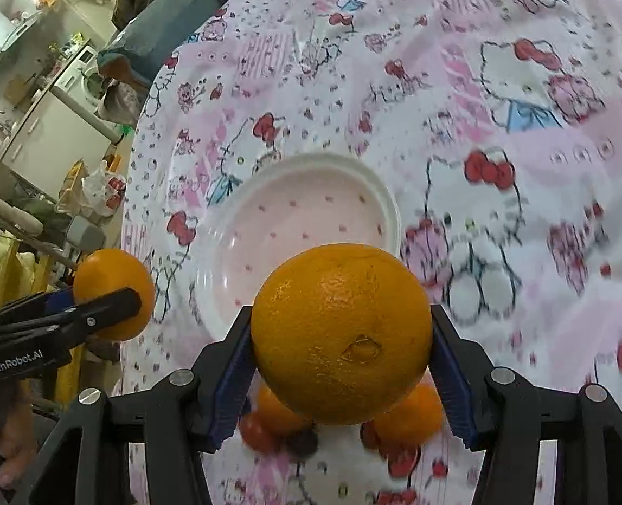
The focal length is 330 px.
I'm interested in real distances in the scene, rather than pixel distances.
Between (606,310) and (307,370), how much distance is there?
0.199 metres

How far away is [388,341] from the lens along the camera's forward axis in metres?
0.091

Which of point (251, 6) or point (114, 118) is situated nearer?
point (251, 6)

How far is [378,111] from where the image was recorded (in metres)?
0.312

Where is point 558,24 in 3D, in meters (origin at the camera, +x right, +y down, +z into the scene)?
(0.261, -0.241, 0.220)

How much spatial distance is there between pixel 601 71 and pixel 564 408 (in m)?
0.300

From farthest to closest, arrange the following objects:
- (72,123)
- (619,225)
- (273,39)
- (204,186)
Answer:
(72,123) → (273,39) → (204,186) → (619,225)

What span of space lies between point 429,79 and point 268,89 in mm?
232

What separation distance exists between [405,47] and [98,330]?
39.1 cm

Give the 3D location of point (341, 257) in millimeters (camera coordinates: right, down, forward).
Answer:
(10, 2, 106)

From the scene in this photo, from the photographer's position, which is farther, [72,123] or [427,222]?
[72,123]

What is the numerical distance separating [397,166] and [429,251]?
86 mm

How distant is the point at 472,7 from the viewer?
29.9 centimetres

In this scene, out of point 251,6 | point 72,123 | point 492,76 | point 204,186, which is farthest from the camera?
point 72,123

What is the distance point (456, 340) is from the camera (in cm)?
9.0

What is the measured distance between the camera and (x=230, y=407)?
8.4cm

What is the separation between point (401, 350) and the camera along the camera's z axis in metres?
0.091

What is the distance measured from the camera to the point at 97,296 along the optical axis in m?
0.187

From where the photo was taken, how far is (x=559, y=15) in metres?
0.219

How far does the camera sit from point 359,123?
0.315 meters

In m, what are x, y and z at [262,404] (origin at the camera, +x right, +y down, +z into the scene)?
(-0.036, 0.110, 0.223)

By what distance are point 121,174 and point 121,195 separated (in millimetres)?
287

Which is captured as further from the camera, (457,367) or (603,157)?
(603,157)
